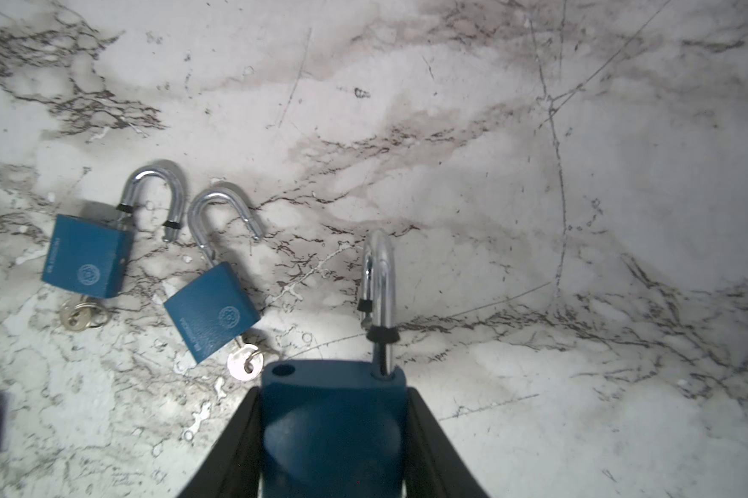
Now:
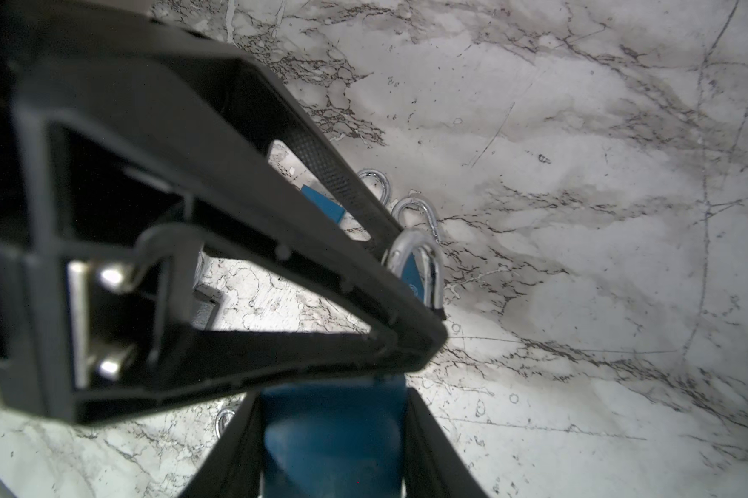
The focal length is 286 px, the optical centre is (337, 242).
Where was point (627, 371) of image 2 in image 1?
[505, 324]
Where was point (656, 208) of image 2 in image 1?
[497, 119]
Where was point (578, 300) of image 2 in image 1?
[437, 257]
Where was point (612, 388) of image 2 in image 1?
[492, 349]
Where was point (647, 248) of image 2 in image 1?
[496, 171]
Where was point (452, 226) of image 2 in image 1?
[273, 211]
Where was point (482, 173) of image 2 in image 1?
[293, 131]
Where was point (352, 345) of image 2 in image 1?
moved
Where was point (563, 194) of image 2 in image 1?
[393, 131]
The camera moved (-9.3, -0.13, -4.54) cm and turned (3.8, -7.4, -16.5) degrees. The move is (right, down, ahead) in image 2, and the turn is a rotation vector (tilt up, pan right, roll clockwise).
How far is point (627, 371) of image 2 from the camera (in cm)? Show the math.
In image 1: (505, 324)
Lens distortion: small
Without the rotation = (505, 324) rotated by (-3.8, 7.4, 16.5) degrees = (526, 409)
Parallax in x = 526 - 627 = -101 px
Pixels from centre = 526 - 337 = 189 px
Depth = (focal length * move right - pixels from centre * move ahead) / parallax = (286 * (-9.3) - 189 * (-4.54)) / (-101) = (-2659.8 - (-858.06)) / (-101) = -1801.74 / (-101) = 17.8 cm
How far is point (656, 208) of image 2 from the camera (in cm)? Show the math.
In image 1: (497, 119)
Lens distortion: small
Without the rotation = (497, 119) rotated by (-3.8, 7.4, 16.5) degrees = (574, 189)
Parallax in x = 574 - 656 = -82 px
Pixels from centre = 574 - 337 = 237 px
Depth = (focal length * move right - pixels from centre * move ahead) / parallax = (286 * (-9.3) - 237 * (-4.54)) / (-82) = (-2659.8 - (-1075.98)) / (-82) = -1583.82 / (-82) = 19.3 cm
